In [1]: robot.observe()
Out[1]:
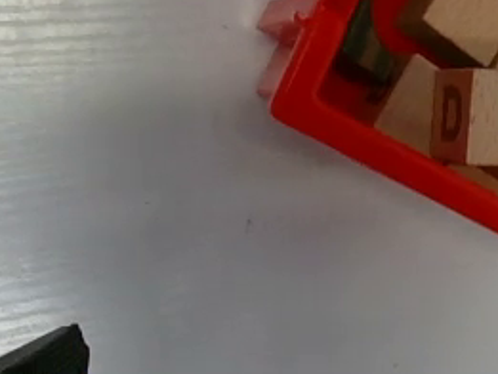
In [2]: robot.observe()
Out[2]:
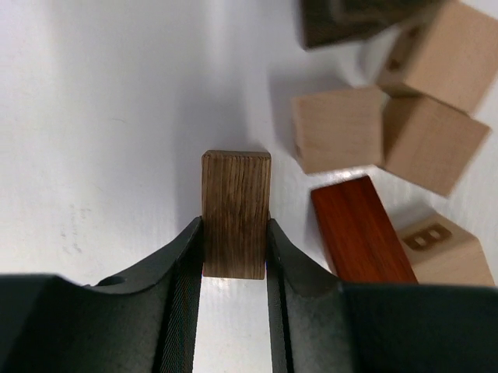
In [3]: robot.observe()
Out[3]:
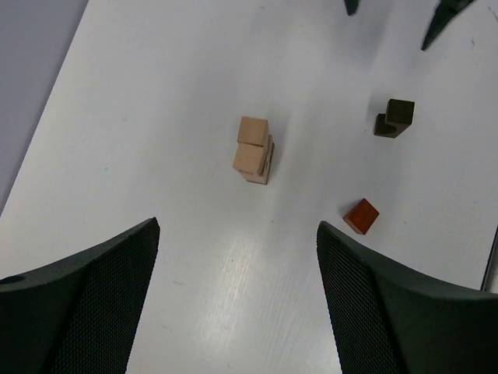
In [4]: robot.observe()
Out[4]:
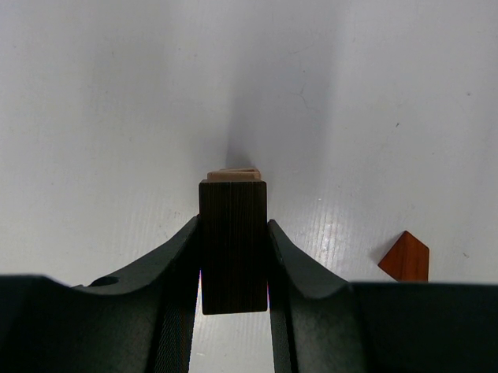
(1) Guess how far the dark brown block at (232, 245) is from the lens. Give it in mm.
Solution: About 135 mm
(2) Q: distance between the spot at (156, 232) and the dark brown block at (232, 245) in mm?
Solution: About 160 mm
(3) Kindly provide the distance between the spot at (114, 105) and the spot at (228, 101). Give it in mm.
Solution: About 99 mm
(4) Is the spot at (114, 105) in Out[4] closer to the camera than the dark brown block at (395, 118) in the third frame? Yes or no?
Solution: Yes
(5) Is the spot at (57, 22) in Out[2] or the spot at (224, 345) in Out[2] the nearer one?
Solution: The spot at (224, 345) in Out[2]
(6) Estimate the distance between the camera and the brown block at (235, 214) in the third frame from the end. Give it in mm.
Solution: About 137 mm
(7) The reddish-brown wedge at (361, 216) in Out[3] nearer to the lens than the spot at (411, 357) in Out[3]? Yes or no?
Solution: No
